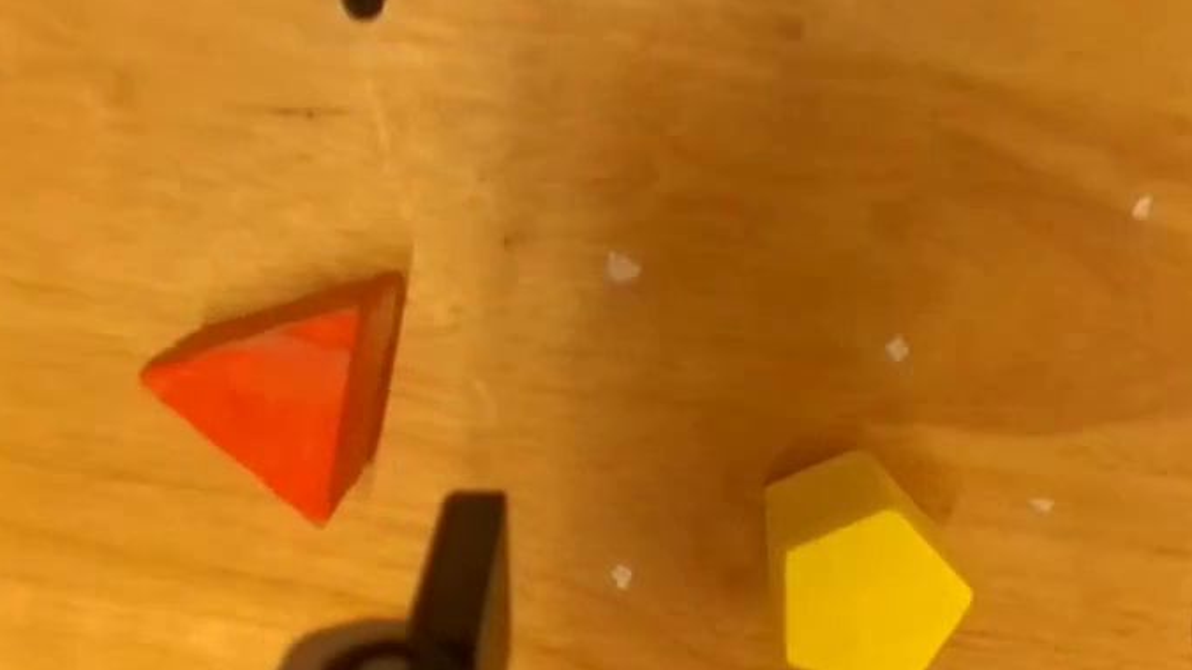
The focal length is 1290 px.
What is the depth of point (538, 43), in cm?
28.2
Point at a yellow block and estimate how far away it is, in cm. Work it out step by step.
Location: (870, 593)
Edge pixels: (775, 593), (944, 558)
Size in the image = √((944 - 775)² + (593 - 558)²) = 173 px
True size ≈ 3.7 cm
Depth = focal length × true size / size in the image = 1290 × 3.7 / 173 = 27.6 cm
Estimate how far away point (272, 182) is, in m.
0.291
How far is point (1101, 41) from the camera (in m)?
0.280
